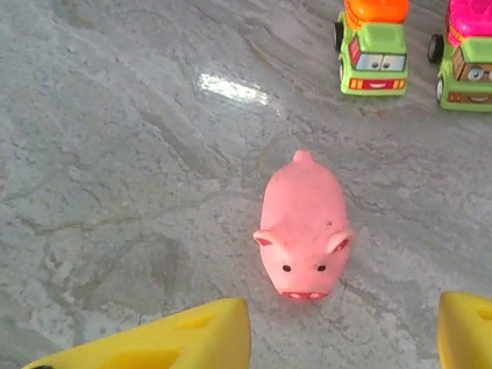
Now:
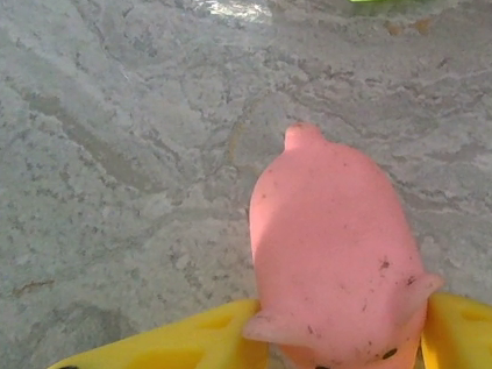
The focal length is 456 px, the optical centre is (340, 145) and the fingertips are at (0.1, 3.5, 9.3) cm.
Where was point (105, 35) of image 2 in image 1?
[195, 86]
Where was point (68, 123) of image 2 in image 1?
[164, 132]
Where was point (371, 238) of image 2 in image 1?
[325, 210]
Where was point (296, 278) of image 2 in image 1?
[283, 219]
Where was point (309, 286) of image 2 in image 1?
[289, 224]
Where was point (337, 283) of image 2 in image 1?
[303, 226]
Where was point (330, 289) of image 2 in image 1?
[299, 227]
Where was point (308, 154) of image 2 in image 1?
[304, 164]
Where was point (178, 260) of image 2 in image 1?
[219, 217]
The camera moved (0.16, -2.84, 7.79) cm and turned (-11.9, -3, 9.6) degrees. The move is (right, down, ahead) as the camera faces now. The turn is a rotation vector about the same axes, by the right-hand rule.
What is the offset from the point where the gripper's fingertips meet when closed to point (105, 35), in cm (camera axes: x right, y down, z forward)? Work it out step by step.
In image 1: (195, 86)
Lens distortion: small
With the camera's turn undone = (195, 86) rotated by (11.9, 3, -9.6) degrees = (199, 12)
Parallax in x = 199 − 105 = 94 px
Pixels from centre = 199 − 340 = -141 px
Depth = (focal length × move right − pixels from centre × move ahead) / parallax = (456 × 0.16 − (-141) × 7.79) / 94 = (72.96 − (-1098.39)) / 94 = 1171.35 / 94 = 12.5 cm
Right of the camera = (x − centre x) × depth / focal length = (105 − 340) × 12.5 / 456 = -6.4 cm
Down from the camera = (y − centre y) × depth / focal length = (35 − 145) × 12.5 / 456 = -3.0 cm
From the fingertips = (right, down, depth) − fingertips = (-6.4, -3.0, 12.5) − (0.1, 3.5, 9.3) = (-6.5, -6.5, 3.2) cm
Would closing now pinch that exact spot? no
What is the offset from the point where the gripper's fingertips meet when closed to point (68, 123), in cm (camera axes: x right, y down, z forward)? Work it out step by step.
In image 1: (164, 132)
Lens distortion: small
With the camera's turn undone = (164, 132) rotated by (11.9, 3, -9.6) degrees = (180, 65)
Parallax in x = 180 − 68 = 112 px
Pixels from centre = 180 − 340 = -160 px
Depth = (focal length × move right − pixels from centre × move ahead) / parallax = (456 × 0.16 − (-160) × 7.79) / 112 = (72.96 − (-1246.4)) / 112 = 1319.36 / 112 = 11.8 cm
Right of the camera = (x − centre x) × depth / focal length = (68 − 340) × 11.8 / 456 = -7.0 cm
Down from the camera = (y − centre y) × depth / focal length = (123 − 145) × 11.8 / 456 = -0.6 cm
From the fingertips = (right, down, depth) − fingertips = (-7.0, -0.6, 11.8) − (0.1, 3.5, 9.3) = (-7.1, -4.1, 2.5) cm
Would closing now pinch that exact spot? no
